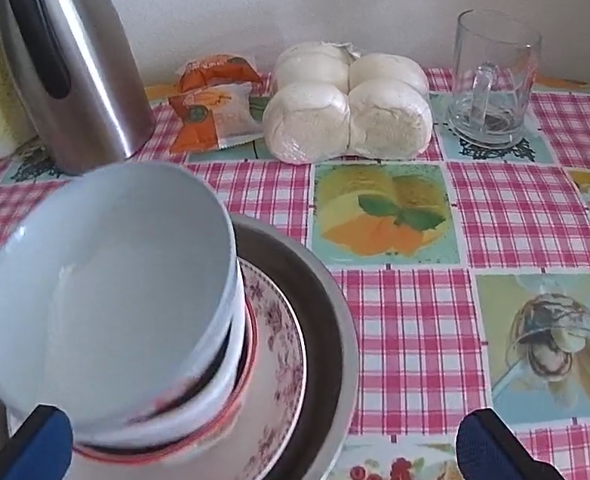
The range from the camera to the checked tablecloth near (517,225) is 34.7 centimeters.
The spot at pixel (305,318) appears at a camera distance of 25.0 centimeters.
From where the picture was taken, the spot at pixel (562,7) is about 47.0 centimeters away.
In camera coordinates, the spot at pixel (102,469) has a depth of 21.8 centimeters.
The depth of the spot at pixel (186,250) is 17.6 centimeters.
Between the spot at pixel (136,177) and the spot at pixel (392,277), the one that lies farther from the camera is the spot at pixel (392,277).
Along the camera's viewing axis, the spot at pixel (312,277) is 26.4 centimeters out.
